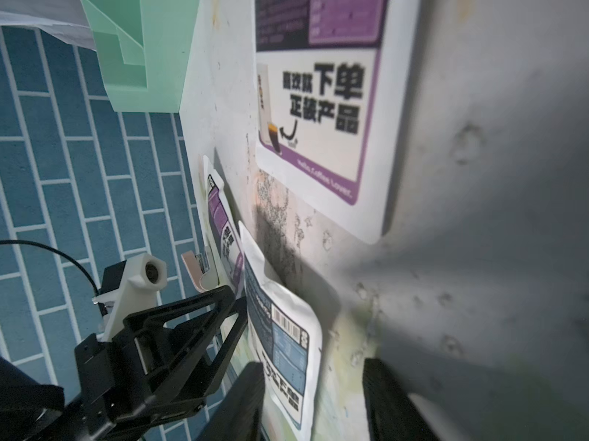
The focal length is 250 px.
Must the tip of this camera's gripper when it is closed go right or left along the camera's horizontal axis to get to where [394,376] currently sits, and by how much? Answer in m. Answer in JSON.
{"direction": "right", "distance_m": 0.029}

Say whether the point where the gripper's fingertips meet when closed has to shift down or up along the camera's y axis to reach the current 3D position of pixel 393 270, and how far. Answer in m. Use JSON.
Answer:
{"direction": "up", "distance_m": 0.039}

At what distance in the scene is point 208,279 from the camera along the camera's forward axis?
376 millimetres

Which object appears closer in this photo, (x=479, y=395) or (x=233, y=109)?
(x=479, y=395)

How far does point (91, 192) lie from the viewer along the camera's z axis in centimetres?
44.0

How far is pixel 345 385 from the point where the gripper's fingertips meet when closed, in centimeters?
3.1

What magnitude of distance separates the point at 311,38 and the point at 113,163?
49.5 cm

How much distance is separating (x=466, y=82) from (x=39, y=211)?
56.2 cm

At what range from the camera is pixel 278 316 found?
0.147m

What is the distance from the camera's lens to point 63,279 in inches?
16.65

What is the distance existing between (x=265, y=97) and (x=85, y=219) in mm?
469

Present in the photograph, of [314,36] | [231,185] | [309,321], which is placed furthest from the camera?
[231,185]

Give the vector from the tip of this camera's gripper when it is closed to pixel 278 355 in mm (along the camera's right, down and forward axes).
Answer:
(-16, 28, 65)

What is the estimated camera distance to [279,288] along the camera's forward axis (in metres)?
0.142

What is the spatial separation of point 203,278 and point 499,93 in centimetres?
38.3

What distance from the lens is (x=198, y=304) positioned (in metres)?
0.202

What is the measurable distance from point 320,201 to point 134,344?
16.0 cm

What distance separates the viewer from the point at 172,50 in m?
0.271

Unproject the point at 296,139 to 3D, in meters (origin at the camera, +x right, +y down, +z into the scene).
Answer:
(0.001, -0.030, 0.100)

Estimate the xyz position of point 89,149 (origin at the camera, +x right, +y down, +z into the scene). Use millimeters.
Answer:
(-343, -110, 438)

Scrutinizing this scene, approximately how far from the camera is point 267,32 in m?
0.102

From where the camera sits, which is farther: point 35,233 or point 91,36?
point 35,233

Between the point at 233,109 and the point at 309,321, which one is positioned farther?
the point at 233,109

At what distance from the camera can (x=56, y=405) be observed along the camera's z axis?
17.6 cm

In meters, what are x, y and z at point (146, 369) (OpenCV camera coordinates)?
(-0.099, 0.094, 0.169)

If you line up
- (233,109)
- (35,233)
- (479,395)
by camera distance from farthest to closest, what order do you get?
(35,233) → (233,109) → (479,395)
